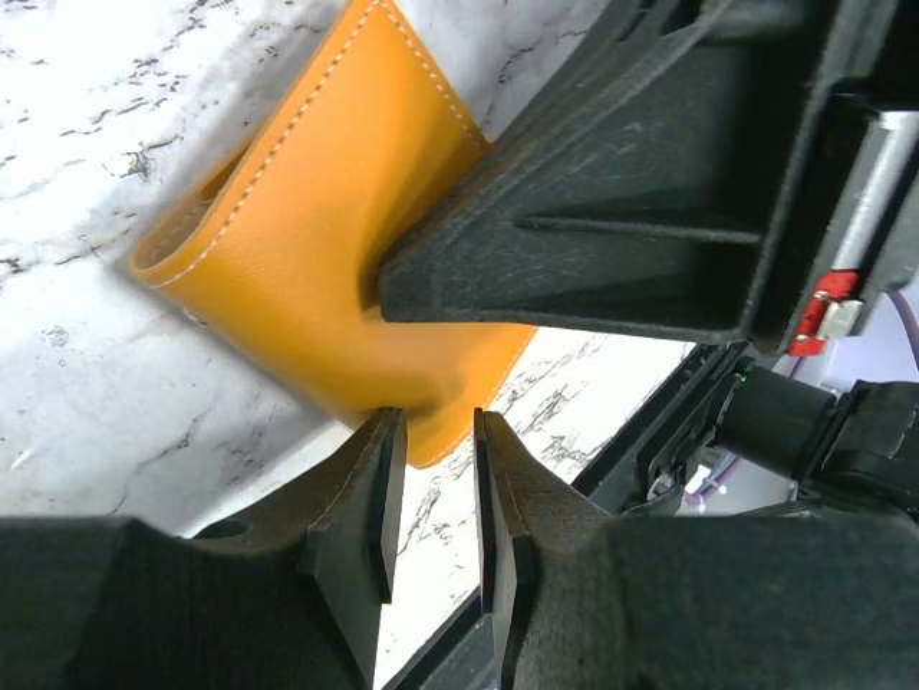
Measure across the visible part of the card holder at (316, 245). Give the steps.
Actual size ≈ 7.5 cm
Edge pixels: (272, 372), (482, 134)
Apparent size = √((482 − 272)² + (372 − 134)²) = 317 px
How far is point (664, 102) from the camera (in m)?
0.11
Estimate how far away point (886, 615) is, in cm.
3.0
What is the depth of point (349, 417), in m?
0.15
